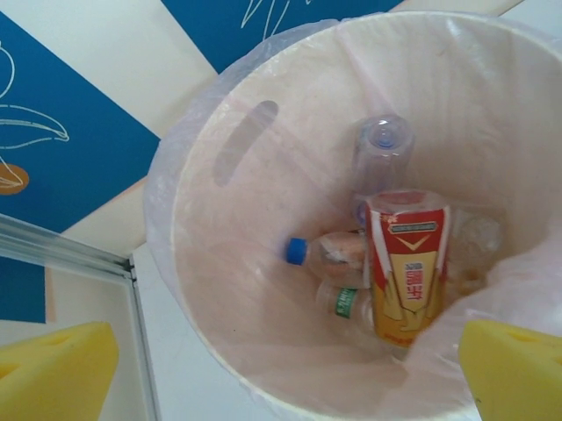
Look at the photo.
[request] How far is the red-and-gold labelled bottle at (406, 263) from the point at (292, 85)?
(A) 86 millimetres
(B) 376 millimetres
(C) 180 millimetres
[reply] (C)
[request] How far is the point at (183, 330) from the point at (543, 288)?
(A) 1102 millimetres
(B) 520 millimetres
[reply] (B)
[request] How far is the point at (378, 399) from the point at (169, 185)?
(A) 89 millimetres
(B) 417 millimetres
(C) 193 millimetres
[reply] (C)
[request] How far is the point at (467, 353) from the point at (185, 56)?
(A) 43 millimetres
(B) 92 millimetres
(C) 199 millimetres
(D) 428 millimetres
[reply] (D)
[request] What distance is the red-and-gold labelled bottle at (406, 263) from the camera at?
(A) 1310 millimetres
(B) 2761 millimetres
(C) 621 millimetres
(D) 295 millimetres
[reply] (D)
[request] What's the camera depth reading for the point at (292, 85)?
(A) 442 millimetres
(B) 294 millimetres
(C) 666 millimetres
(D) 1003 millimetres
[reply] (B)
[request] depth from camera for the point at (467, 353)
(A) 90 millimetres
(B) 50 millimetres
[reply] (A)
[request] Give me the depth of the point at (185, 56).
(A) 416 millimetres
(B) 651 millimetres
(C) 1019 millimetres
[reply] (A)
